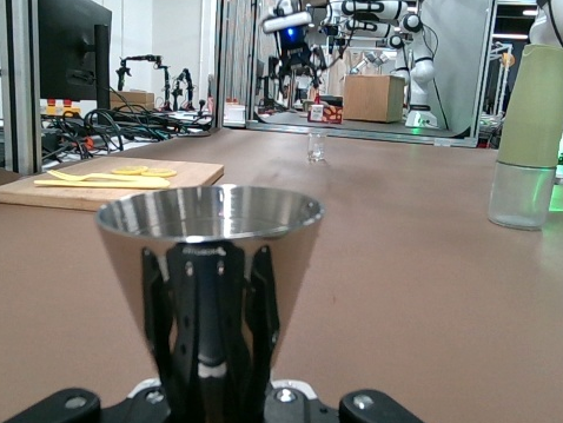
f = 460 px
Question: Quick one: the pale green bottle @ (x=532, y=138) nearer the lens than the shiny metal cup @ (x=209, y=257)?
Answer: no

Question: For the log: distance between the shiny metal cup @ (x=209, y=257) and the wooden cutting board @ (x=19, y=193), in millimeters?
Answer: ~568 mm

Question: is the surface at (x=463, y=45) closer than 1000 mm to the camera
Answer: no

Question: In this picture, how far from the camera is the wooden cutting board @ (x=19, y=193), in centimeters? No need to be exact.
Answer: 55 cm or so.

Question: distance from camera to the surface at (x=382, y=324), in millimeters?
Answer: Around 327 mm.

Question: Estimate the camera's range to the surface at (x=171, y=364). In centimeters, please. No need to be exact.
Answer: It's roughly 8 cm from the lens.

